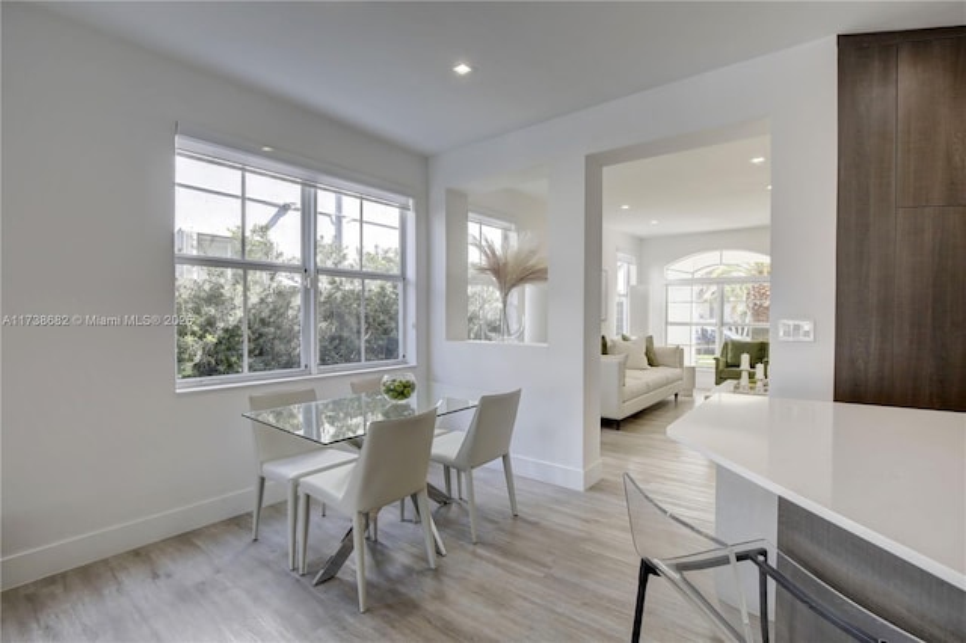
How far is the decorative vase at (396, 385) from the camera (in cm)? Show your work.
Opposite edges: (380, 387), (416, 387)
Real size ≈ 21.8 cm
Apparent size = 416 - 380 = 36 px
Focal length ≈ 460 px
Distance = focal length × real size / apparent size = 460 × 21.8 / 36 = 278.6 cm
